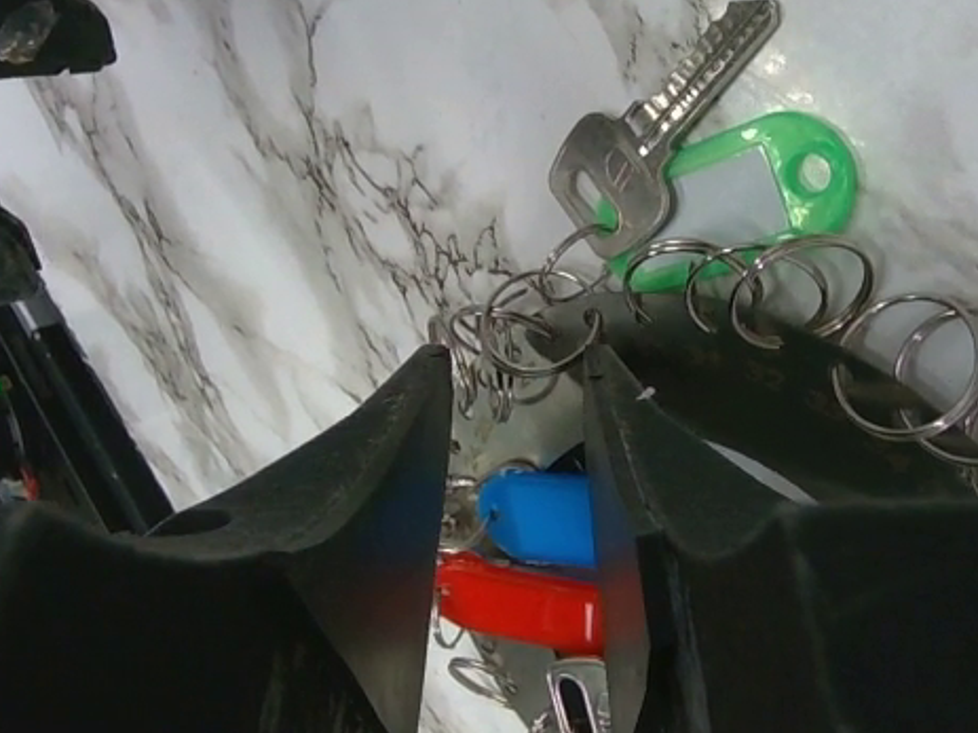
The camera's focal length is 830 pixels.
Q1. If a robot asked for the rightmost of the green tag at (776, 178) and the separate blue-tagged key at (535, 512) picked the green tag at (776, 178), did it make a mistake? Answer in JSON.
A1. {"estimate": "no"}

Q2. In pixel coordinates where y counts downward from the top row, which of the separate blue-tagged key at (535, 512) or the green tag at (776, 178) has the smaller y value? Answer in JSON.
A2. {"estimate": "the green tag"}

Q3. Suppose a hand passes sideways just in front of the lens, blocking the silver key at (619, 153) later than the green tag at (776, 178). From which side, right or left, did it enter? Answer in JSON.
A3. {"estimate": "right"}

